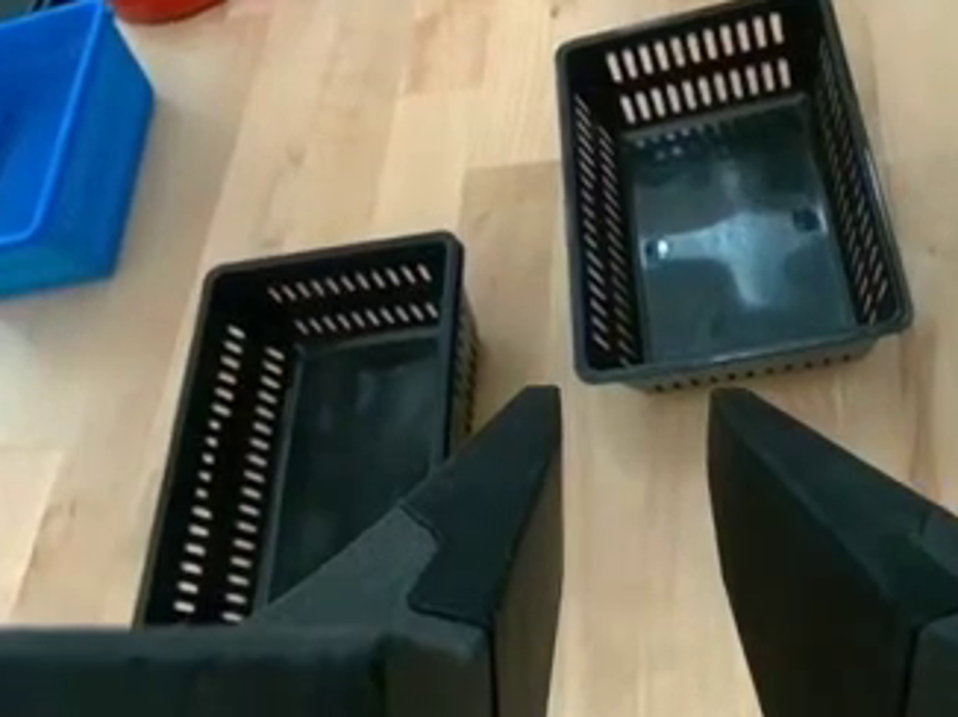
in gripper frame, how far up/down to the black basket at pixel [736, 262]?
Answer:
down 75 millimeters
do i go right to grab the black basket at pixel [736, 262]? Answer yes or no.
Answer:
yes
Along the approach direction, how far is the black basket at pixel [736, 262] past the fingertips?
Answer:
266 millimeters
